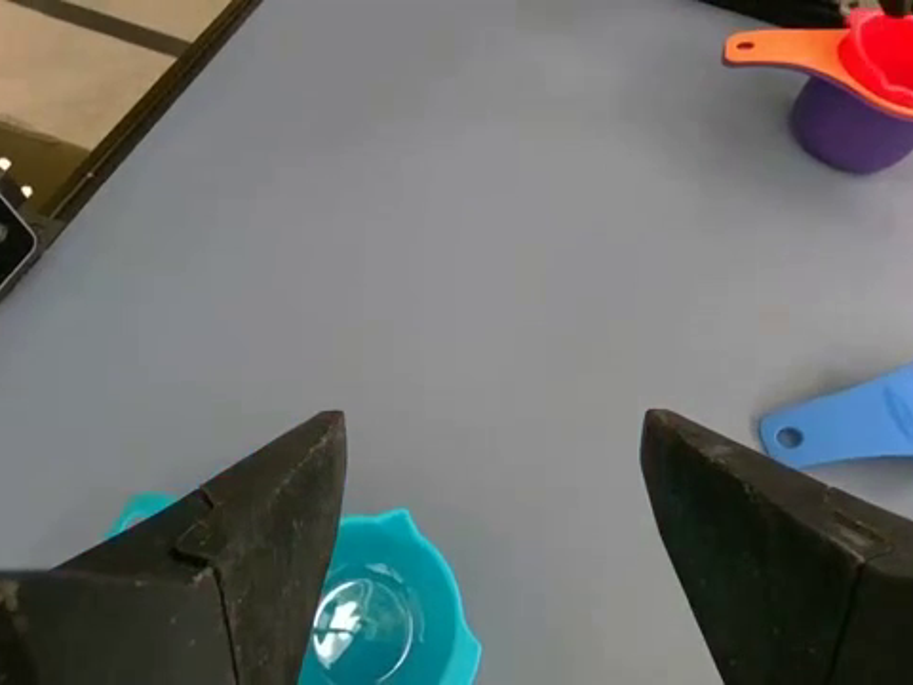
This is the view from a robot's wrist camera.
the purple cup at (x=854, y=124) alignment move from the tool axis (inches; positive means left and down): [-9.6, -1.9]
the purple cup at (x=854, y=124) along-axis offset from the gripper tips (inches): 12.3
